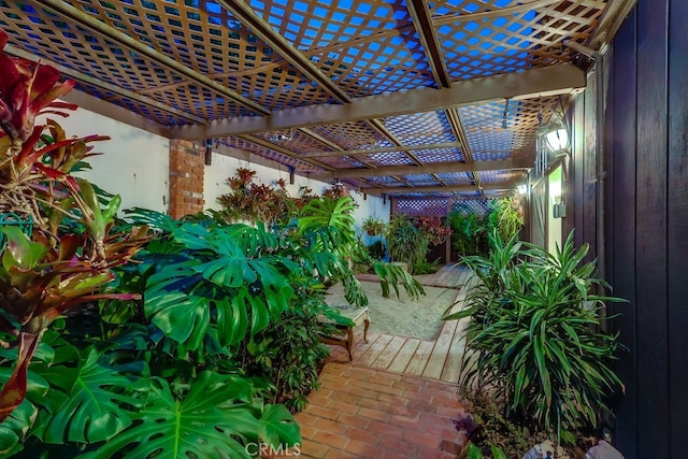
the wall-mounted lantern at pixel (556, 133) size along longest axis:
0.4m
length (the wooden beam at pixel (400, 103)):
3.5m
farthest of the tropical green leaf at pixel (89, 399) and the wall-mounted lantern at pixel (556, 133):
the wall-mounted lantern
